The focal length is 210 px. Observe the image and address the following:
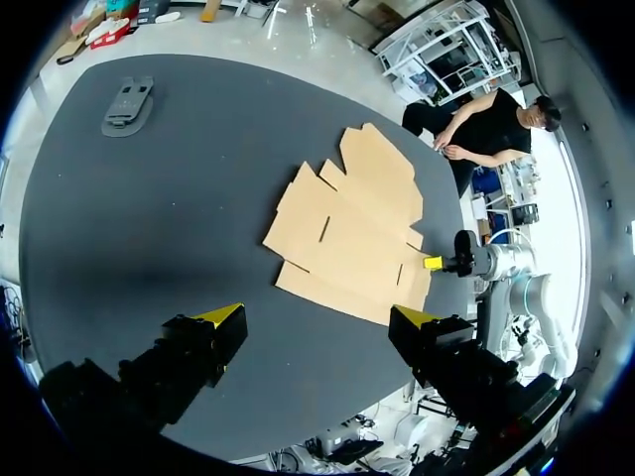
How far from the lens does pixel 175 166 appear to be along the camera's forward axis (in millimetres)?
209

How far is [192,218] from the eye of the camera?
0.217 m

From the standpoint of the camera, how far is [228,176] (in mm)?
248

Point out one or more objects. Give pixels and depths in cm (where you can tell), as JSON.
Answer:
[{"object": "flat box", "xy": [347, 238], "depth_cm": 33.5}, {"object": "grey metal phone stand", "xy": [130, 104]}]

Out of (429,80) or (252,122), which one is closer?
(252,122)

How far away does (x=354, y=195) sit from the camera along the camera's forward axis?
0.360 meters

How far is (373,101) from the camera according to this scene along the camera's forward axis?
72.10 inches

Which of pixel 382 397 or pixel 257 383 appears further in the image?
pixel 382 397

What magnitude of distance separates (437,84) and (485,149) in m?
2.326

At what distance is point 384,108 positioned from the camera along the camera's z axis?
1.921 meters

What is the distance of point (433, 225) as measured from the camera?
1.687ft

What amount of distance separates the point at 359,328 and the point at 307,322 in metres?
0.104

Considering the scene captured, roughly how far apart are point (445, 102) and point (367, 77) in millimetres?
1632

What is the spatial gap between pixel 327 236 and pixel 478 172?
4.711m

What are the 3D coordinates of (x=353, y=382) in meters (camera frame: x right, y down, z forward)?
(0.061, 0.266, 0.301)

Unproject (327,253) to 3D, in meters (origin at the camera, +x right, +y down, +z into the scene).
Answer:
(0.013, 0.030, 0.311)

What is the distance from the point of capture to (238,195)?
9.94 inches

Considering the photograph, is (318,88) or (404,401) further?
(404,401)
